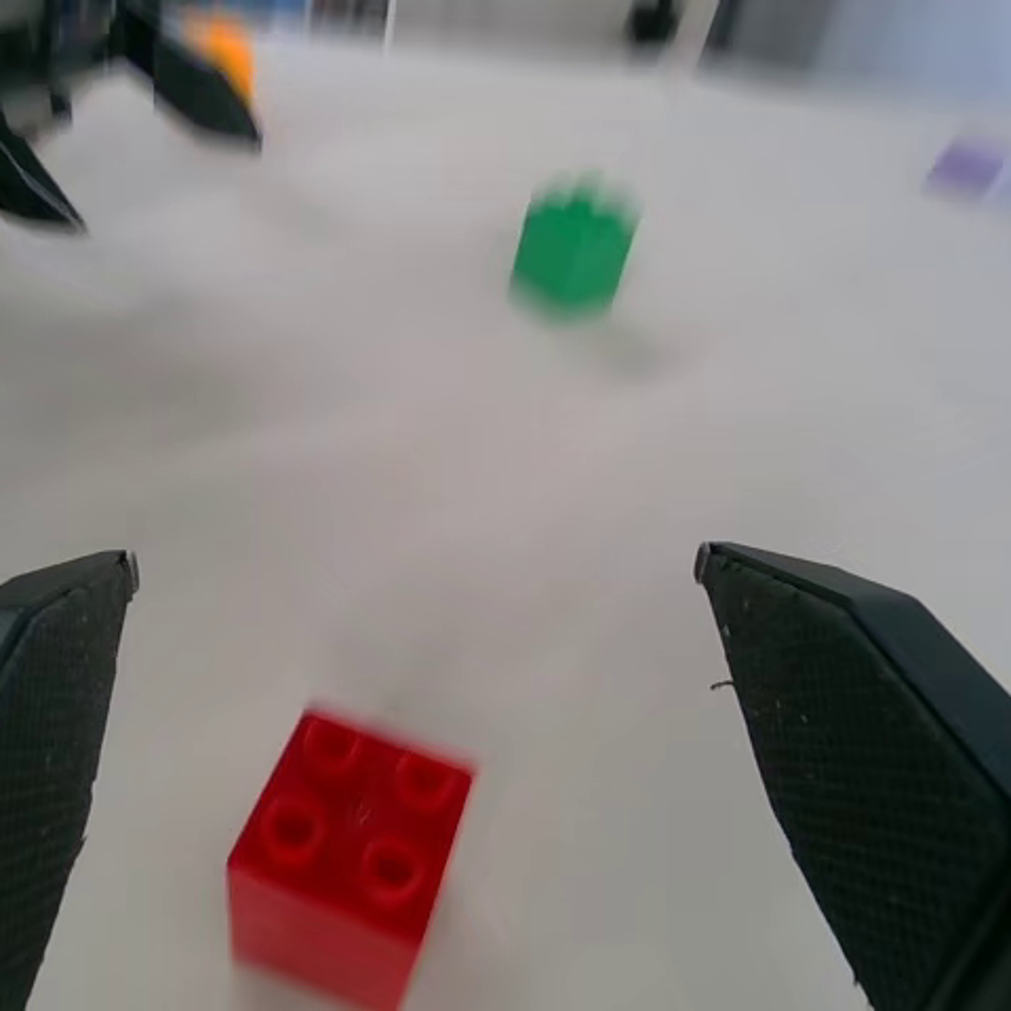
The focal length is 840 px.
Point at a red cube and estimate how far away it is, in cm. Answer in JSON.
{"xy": [350, 851], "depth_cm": 13.1}
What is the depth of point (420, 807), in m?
0.136
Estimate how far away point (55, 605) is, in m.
0.079
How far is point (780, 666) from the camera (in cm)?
8.5
